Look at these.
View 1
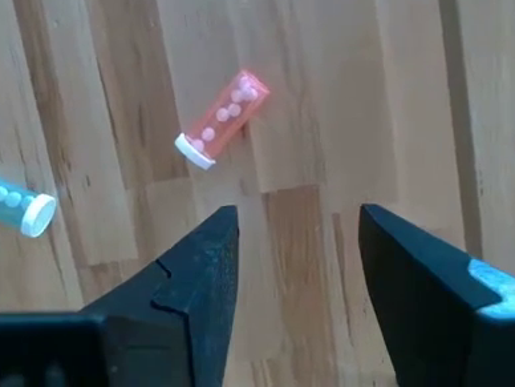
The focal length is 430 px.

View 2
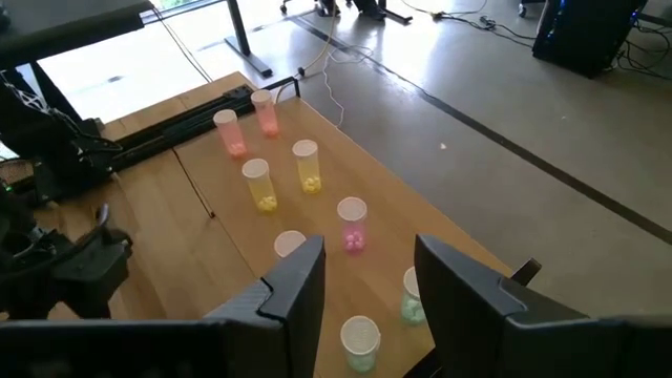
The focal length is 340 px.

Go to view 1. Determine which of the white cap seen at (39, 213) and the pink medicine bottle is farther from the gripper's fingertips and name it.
The white cap
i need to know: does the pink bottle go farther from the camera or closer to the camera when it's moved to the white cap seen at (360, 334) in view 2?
Closer
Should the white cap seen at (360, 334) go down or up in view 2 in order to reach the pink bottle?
Up
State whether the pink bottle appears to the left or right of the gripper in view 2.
Left
